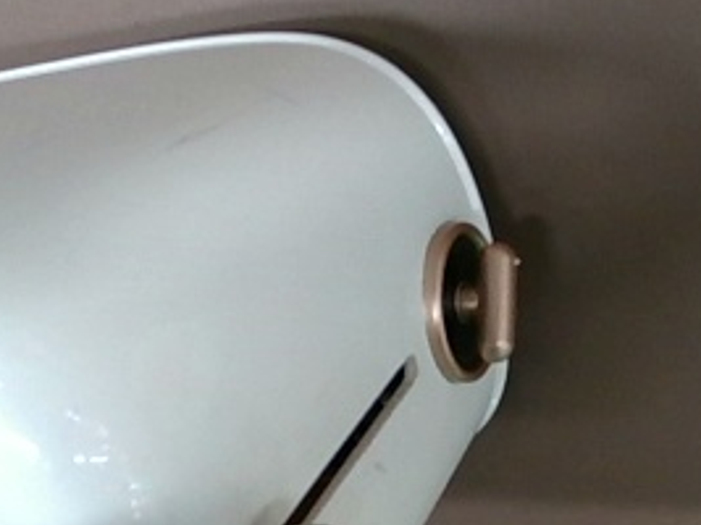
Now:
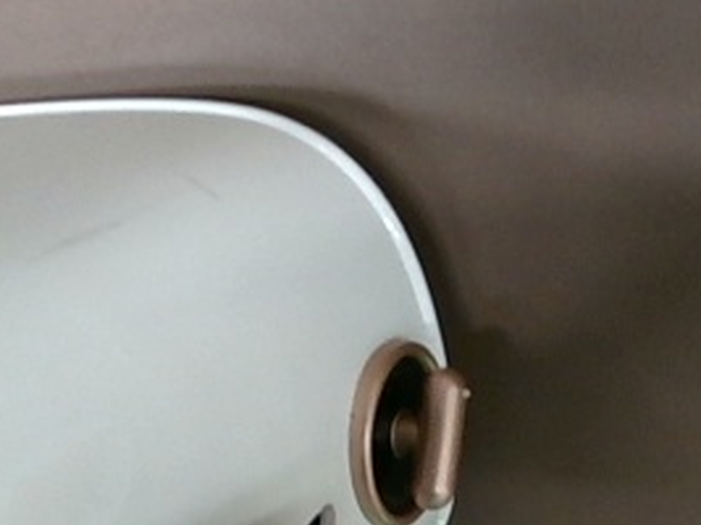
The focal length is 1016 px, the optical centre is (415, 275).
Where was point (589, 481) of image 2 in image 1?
[624, 339]
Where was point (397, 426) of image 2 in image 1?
[460, 295]
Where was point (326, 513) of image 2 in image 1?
[409, 364]
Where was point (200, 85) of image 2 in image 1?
[252, 21]
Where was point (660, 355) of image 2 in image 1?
[678, 217]
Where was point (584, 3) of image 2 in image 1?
out of view
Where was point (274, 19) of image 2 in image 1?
out of view
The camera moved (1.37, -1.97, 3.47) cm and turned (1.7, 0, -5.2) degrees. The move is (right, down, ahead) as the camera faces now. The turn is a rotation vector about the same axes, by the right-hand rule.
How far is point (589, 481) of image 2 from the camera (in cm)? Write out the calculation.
Same point in image 1: (624, 339)
Lens distortion: small
Corrected for the turn = (624, 339) rotated by (-1.7, 0, 5.2) degrees = (616, 388)
Disparity in y = 388 - 481 = -93 px
Pixels from centre = 388 - 275 = 113 px
Depth = (focal length * move down - pixels from centre * move ahead) / disparity = (1016 * (-1.97) - 113 * 3.47) / (-93) = (-2001.52 - 392.11) / (-93) = -2393.63 / (-93) = 25.7 cm
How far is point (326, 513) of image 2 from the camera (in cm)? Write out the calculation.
Same point in image 1: (409, 364)
Lens distortion: small
Corrected for the turn = (409, 364) rotated by (-1.7, 0, 5.2) degrees = (400, 394)
Disparity in y = 394 - 513 = -119 px
Pixels from centre = 394 - 275 = 119 px
Depth = (focal length * move down - pixels from centre * move ahead) / disparity = (1016 * (-1.97) - 119 * 3.47) / (-119) = (-2001.52 - 412.93) / (-119) = -2414.45 / (-119) = 20.3 cm
